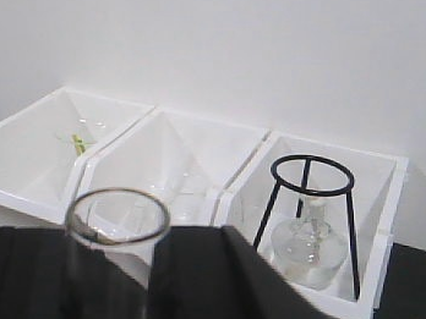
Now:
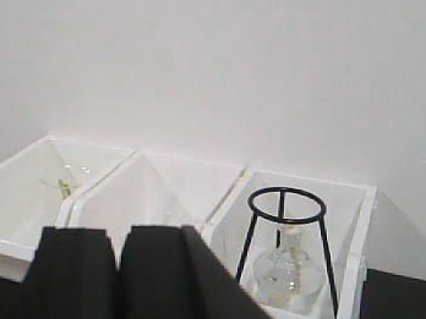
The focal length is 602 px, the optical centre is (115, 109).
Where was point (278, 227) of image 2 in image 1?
[301, 198]
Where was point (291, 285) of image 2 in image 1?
[311, 257]
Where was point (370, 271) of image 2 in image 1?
[395, 246]
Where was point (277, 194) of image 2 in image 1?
[302, 163]
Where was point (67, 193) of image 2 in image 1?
[81, 150]
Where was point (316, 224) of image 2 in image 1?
[343, 197]
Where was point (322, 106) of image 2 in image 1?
[357, 71]
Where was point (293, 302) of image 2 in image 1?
[311, 275]
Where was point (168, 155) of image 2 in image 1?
[188, 115]
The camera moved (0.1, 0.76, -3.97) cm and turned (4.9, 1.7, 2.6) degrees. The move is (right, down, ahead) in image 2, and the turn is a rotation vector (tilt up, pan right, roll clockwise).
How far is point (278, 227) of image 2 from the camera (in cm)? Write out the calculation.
In image 1: (301, 198)
Lens distortion: small
Corrected for the turn = (301, 198) rotated by (-4.9, -1.7, -2.6) degrees = (289, 242)
Parallax in y = 242 − 227 = 15 px
Pixels from centre = 242 − 109 = 133 px
Depth = (focal length × move down − pixels from centre × move ahead) / parallax = (602 × 0.76 − 133 × (-3.97)) / 15 = (457.52 − (-528.01)) / 15 = 985.53 / 15 = 65.7 cm
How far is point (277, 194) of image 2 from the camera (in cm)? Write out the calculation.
In image 1: (302, 163)
Lens distortion: small
Corrected for the turn = (302, 163) rotated by (-4.9, -1.7, -2.6) degrees = (288, 206)
Parallax in y = 206 − 194 = 12 px
Pixels from centre = 206 − 109 = 97 px
Depth = (focal length × move down − pixels from centre × move ahead) / parallax = (602 × 0.76 − 97 × (-3.97)) / 12 = (457.52 − (-385.09)) / 12 = 842.61 / 12 = 70.2 cm
